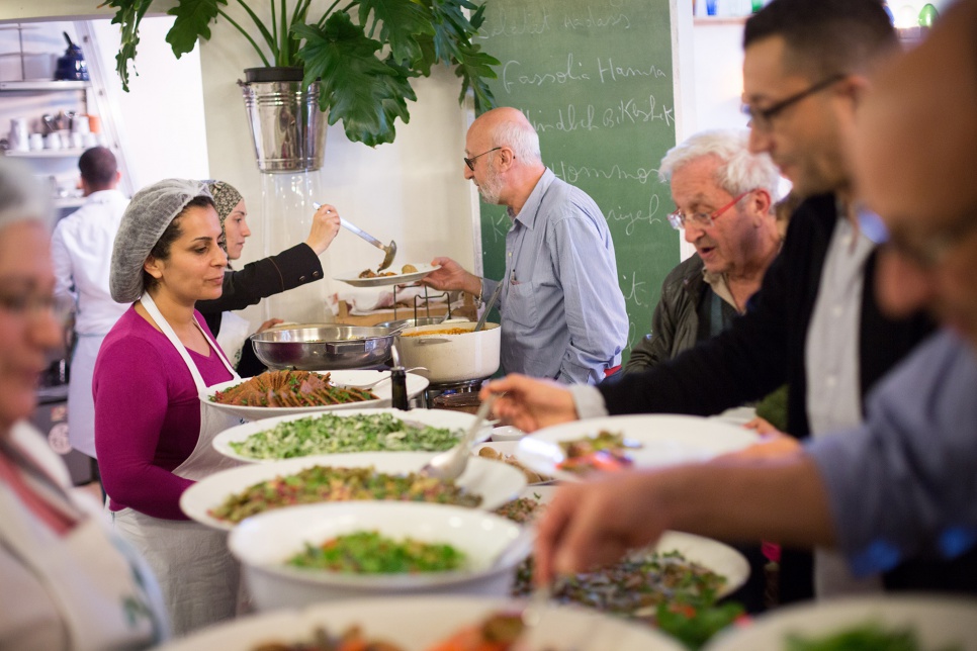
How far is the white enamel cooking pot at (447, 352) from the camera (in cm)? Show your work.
Edge pixels: (399, 354), (500, 349)
Physical size across the line of sight ≈ 38.4 cm
Size in the image = √((500 − 399)² + (354 − 349)²) = 101 px
Focal length ≈ 970 px
Depth = focal length × physical size ÷ size in the image = 970 × 38.4 ÷ 101 = 368.8 cm
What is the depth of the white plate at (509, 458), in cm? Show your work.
Edge pixels: (482, 443), (553, 482)
Physical size across the line of sight ≈ 22.0 cm
Size in the image = √((553 − 482)² + (482 − 443)²) = 81 px
Depth = focal length × physical size ÷ size in the image = 970 × 22.0 ÷ 81 = 263.5 cm
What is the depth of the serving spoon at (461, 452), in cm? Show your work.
Edge pixels: (495, 397), (425, 475)
Physical size across the line of sight ≈ 19.4 cm
Size in the image = √((495 − 425)² + (475 − 397)²) = 105 px
Depth = focal length × physical size ÷ size in the image = 970 × 19.4 ÷ 105 = 179.2 cm
